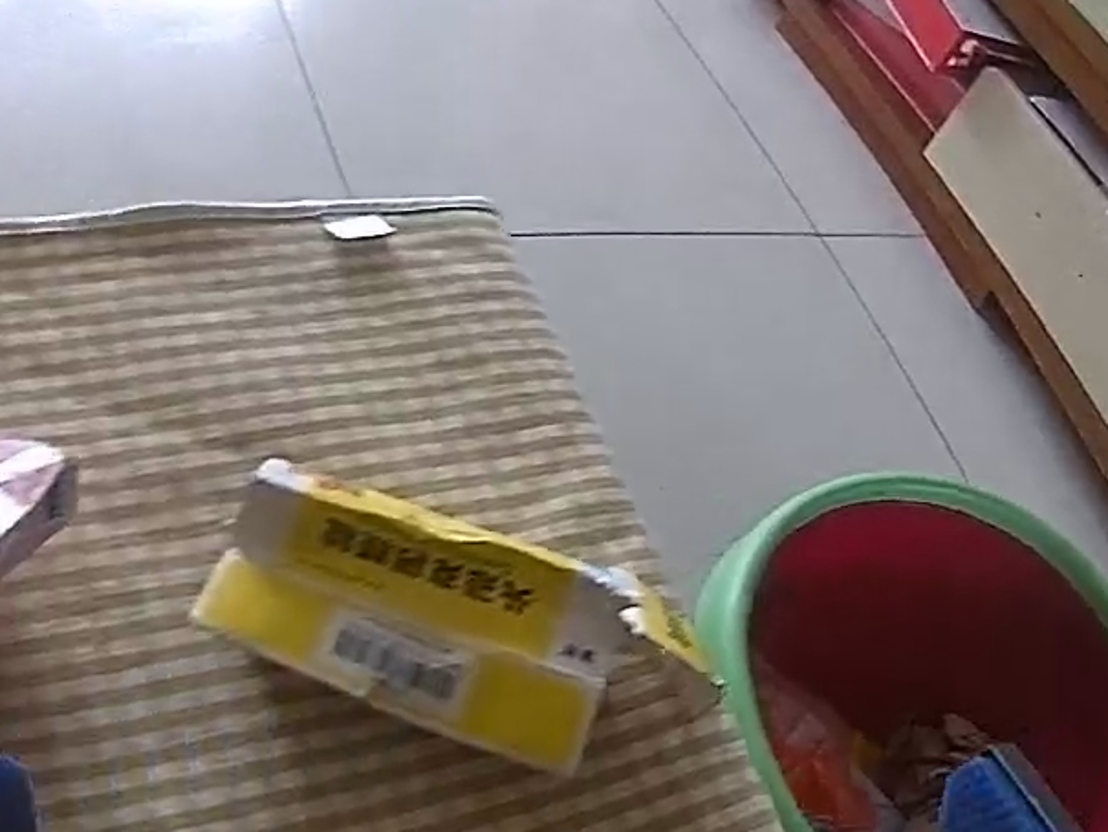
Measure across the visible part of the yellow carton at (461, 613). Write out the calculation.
Actual size ≈ 6.2 cm
Edge pixels: (422, 725), (492, 530)
Size in the image = √((492 - 422)² + (725 - 530)²) = 207 px
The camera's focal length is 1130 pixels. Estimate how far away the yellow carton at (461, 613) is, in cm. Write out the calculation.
Depth = focal length · actual size / size in the image = 1130 · 6.2 / 207 = 33.8 cm
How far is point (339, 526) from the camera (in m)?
0.33
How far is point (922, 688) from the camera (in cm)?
57.0
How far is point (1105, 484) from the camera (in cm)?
127.2
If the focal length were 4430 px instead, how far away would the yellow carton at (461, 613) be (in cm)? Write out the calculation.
Depth = focal length · actual size / size in the image = 4430 · 6.2 / 207 = 132.7 cm
